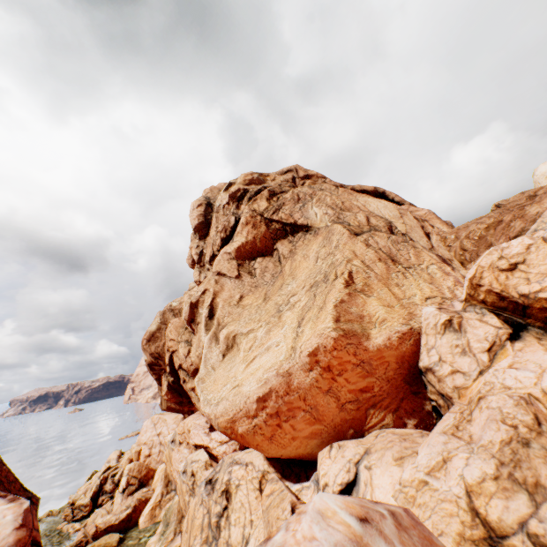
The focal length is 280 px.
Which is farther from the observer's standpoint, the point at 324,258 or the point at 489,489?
the point at 324,258

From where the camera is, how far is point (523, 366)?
9285 millimetres

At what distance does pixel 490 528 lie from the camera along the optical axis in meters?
6.40

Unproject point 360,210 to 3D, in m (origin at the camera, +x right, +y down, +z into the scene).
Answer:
(7.10, -5.19, 23.36)

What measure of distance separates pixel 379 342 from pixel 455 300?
5.50 meters

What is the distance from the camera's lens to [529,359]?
378 inches

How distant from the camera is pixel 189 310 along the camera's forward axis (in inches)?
787

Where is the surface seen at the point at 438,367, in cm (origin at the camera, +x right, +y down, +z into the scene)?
(723, 412, 1244)

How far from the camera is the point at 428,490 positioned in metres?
7.68

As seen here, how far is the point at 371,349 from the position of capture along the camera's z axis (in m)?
13.5

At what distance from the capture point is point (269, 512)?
11.9 metres

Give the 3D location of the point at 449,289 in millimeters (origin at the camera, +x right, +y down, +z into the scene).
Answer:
(10100, 938, 16388)

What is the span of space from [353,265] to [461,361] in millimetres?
7203

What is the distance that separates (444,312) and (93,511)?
51.4m

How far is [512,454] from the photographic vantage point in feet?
23.1

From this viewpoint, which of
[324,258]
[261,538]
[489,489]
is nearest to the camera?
[489,489]

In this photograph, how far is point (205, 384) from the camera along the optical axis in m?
14.9

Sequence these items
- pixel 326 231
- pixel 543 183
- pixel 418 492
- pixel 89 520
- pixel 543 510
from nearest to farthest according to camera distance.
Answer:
pixel 543 510 → pixel 418 492 → pixel 326 231 → pixel 543 183 → pixel 89 520

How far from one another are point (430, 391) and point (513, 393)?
5385 millimetres

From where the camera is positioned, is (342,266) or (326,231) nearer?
(342,266)

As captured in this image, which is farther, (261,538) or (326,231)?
(326,231)

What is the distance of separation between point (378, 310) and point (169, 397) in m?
18.7

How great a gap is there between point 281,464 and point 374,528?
473 inches
